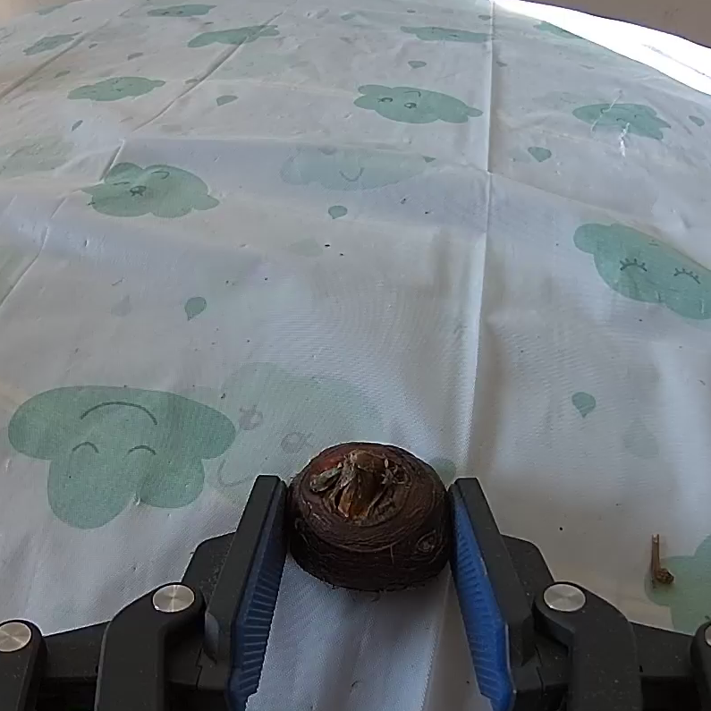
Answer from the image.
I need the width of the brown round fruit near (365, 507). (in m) 0.032 m.
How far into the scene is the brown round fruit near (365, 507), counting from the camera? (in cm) 10.6 cm.
